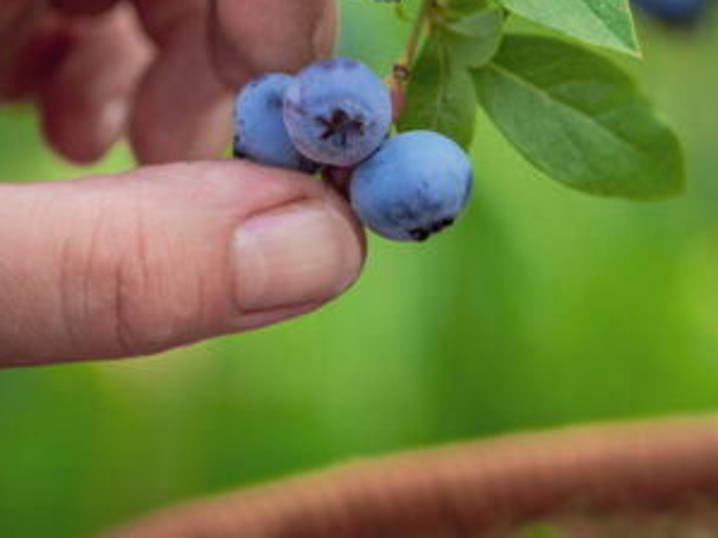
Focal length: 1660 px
The distance from the camera to the berry stem at column 419, row 22 comes out to 20 cm.
The distance from the camera to the green leaf at column 579, row 121 comes out to 21 cm.
The distance from the camera to the blueberry cluster at column 354, row 147 comes out to 19 cm.
A string stretched from the blueberry cluster at column 354, row 147 to the berry stem at column 419, row 22 would measure 2 cm.
